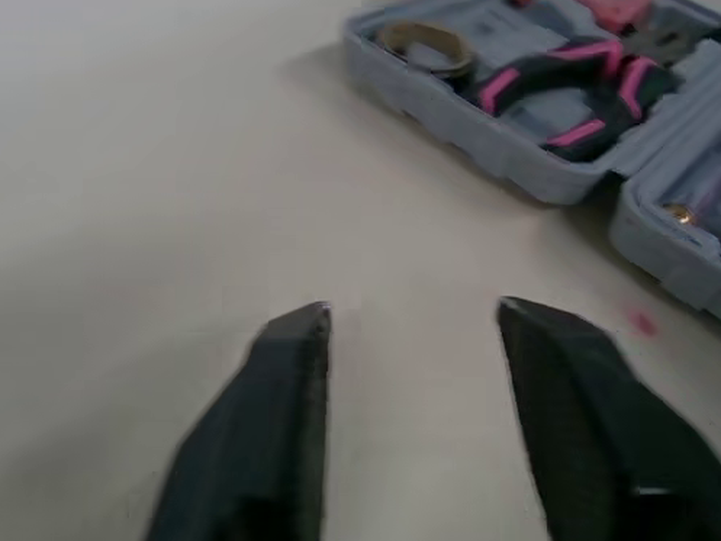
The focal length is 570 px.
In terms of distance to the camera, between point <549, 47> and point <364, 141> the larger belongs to point <549, 47>.
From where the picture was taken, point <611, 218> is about 196 millimeters away.
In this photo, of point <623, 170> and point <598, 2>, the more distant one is point <598, 2>.
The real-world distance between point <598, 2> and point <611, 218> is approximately 151 millimeters.
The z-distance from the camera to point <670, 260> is 169 millimeters.
